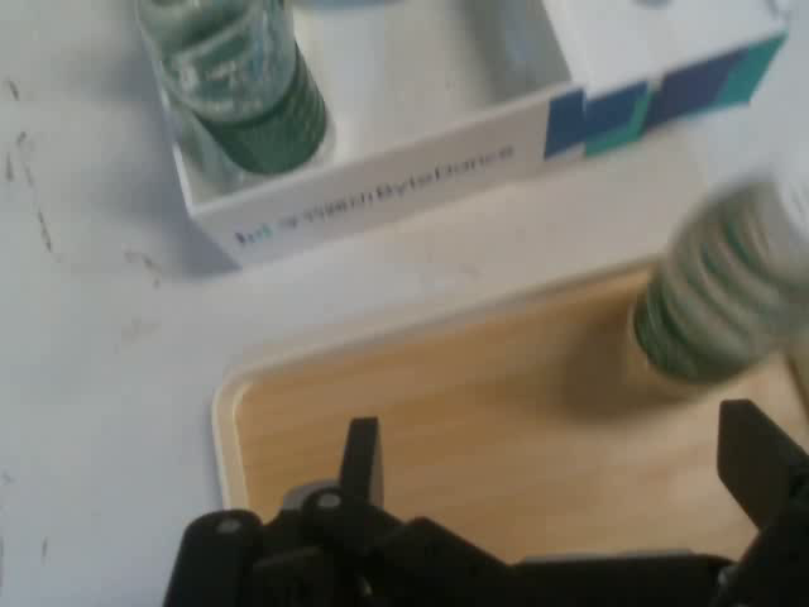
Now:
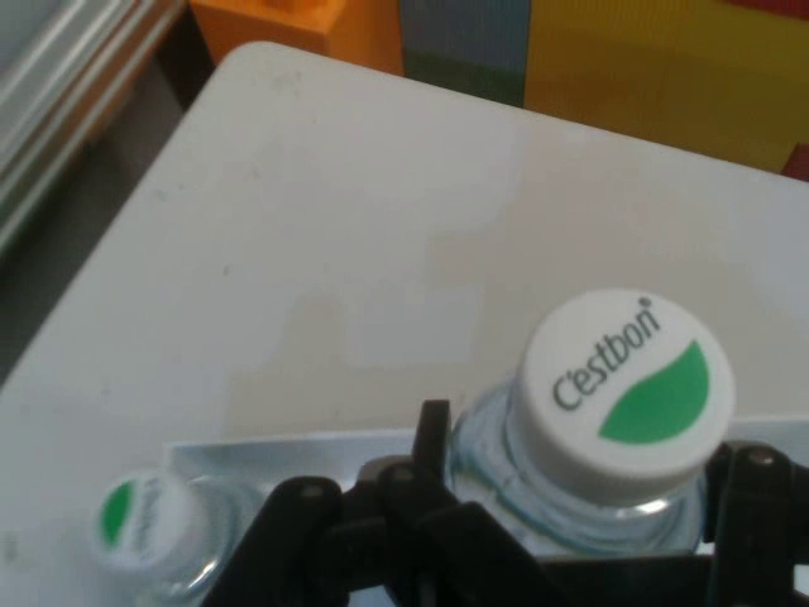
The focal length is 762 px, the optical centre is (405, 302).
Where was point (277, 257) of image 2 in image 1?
out of view
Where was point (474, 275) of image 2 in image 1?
out of view
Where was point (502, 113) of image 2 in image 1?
out of view
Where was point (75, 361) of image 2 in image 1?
out of view
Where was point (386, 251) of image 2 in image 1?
out of view
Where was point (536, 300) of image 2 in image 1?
out of view
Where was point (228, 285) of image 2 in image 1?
out of view
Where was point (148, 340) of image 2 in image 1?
out of view
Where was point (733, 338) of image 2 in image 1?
out of view
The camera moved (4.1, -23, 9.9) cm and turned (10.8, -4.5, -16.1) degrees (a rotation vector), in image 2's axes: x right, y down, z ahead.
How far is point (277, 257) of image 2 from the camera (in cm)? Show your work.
Same point in image 1: out of view, so can't triangulate
Estimated depth ≈ 48.5 cm
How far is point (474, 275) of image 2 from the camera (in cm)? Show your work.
Same point in image 1: out of view, so can't triangulate
Estimated depth ≈ 47.0 cm
